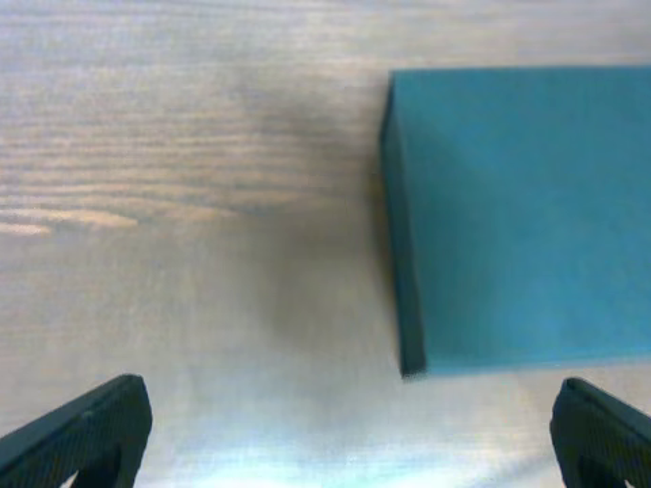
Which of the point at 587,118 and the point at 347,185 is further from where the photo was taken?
the point at 347,185

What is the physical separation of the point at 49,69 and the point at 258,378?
306 millimetres

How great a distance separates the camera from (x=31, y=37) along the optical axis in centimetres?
38.2

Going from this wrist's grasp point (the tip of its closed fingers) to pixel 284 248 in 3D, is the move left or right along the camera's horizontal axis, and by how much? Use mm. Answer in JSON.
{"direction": "left", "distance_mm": 34}

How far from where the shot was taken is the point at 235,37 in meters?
0.384

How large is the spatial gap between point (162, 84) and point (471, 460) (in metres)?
0.366

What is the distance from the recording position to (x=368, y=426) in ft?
0.940

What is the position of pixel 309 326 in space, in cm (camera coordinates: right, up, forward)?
(-1.0, -5.7, 30.7)

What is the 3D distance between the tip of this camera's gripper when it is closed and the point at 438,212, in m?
0.169

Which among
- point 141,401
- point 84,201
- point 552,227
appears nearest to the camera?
point 141,401

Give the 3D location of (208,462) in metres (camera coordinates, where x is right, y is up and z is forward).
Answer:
(-0.073, -0.138, 0.280)

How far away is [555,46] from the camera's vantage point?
15.22 inches

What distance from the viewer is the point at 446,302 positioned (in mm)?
229

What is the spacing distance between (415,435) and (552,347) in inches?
4.40

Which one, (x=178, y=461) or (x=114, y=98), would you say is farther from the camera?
(x=114, y=98)

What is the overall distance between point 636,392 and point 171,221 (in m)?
0.352

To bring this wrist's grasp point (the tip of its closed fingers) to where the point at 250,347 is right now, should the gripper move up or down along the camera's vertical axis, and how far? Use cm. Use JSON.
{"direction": "down", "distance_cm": 3.7}

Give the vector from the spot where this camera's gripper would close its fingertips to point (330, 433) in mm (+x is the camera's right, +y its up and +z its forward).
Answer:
(0, -89, 190)

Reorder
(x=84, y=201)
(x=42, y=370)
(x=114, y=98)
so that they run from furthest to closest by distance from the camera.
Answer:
(x=114, y=98) → (x=84, y=201) → (x=42, y=370)

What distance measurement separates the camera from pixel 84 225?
32.9 centimetres

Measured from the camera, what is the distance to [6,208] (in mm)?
332

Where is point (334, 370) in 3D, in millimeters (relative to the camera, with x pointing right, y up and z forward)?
(6, -85, 298)

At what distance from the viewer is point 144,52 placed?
37.8 centimetres

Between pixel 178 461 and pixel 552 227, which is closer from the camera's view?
pixel 552 227

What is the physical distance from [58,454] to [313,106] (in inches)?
12.90

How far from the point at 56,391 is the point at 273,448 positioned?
14.6 centimetres

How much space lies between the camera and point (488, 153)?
0.256 meters
